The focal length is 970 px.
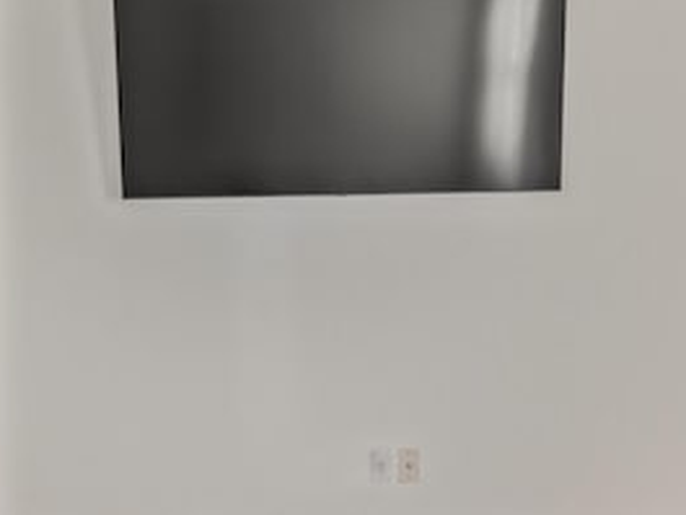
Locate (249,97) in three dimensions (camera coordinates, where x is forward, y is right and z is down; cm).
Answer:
(297, -29, -50)

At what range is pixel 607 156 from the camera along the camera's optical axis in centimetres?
320

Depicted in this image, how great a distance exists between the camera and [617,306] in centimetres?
325

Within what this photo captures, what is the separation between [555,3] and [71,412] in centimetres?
201

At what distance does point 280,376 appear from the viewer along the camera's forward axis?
125 inches

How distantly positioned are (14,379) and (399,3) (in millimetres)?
1711

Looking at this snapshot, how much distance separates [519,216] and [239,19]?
3.62ft

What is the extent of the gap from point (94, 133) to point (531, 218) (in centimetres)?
144

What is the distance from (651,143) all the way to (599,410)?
884 millimetres

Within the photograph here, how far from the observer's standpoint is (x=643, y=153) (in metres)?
3.22

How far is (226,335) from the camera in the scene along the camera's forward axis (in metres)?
3.13

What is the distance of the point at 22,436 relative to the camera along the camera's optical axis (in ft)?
10.1

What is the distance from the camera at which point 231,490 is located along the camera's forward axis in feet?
10.4

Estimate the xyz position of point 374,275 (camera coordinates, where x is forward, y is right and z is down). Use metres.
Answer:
(3.17, 0.10, 0.05)

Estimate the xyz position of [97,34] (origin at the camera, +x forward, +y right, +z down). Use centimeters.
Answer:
(299, -79, -71)

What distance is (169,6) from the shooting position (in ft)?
9.57

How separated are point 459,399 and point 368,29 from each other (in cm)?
123

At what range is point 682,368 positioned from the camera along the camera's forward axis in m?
3.30
